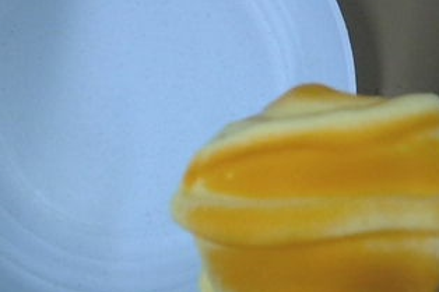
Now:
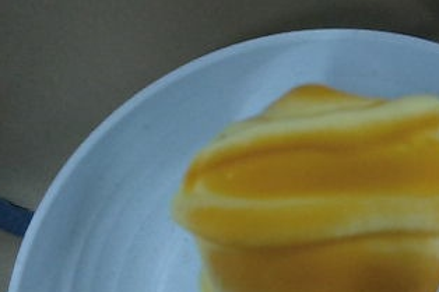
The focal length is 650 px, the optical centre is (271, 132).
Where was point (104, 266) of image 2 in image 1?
out of view
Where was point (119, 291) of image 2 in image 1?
out of view
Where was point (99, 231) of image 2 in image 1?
out of view
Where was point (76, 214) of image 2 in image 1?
out of view
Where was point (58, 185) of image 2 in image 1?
out of view
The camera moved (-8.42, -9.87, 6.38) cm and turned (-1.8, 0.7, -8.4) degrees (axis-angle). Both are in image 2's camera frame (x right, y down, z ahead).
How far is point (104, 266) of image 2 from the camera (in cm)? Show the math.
Match in image 1: out of view, so can't triangulate
Depth ≈ 21.3 cm
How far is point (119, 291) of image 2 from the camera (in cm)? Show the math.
Match in image 1: out of view, so can't triangulate
Depth ≈ 21.6 cm
